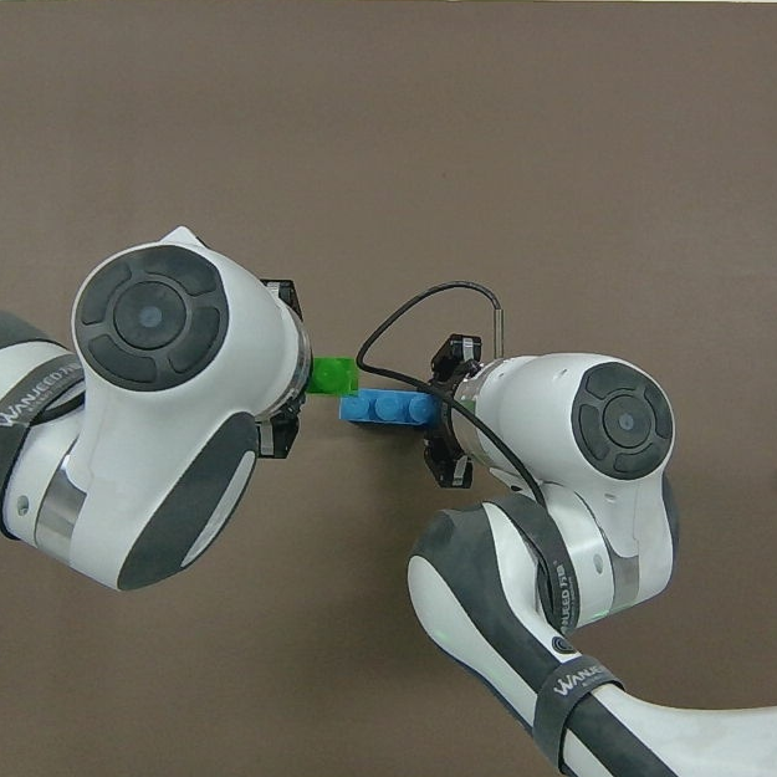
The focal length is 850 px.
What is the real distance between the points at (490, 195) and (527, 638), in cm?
52.2
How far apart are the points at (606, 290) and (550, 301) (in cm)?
5.8
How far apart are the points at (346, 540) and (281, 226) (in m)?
0.325
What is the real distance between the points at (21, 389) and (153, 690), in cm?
51.0
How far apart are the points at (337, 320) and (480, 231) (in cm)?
17.3
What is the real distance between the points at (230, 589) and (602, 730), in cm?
50.2
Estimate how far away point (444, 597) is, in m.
0.513
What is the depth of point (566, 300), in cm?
86.9
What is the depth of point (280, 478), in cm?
84.2
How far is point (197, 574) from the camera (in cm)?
83.7
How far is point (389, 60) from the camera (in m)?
0.891
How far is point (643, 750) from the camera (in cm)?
41.0
